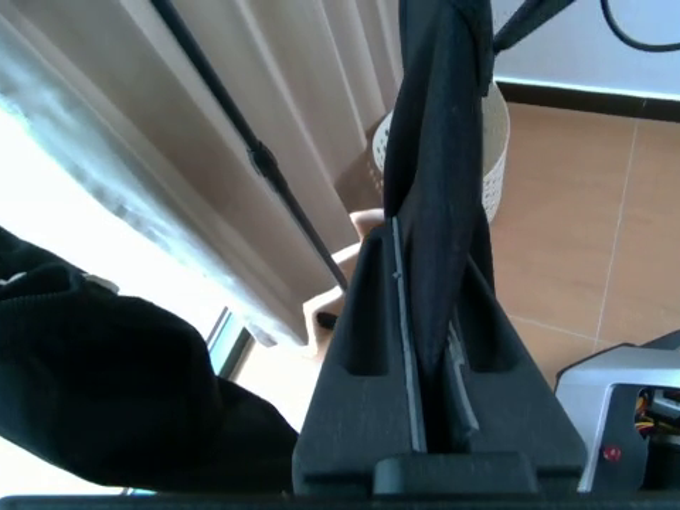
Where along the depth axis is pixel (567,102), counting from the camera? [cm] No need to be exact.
155 centimeters

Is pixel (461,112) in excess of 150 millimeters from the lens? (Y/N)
N

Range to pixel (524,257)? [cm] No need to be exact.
137 centimeters

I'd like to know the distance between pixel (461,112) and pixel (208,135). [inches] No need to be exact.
33 inches

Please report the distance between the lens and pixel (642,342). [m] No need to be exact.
1.15 meters

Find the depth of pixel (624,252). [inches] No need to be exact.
50 inches

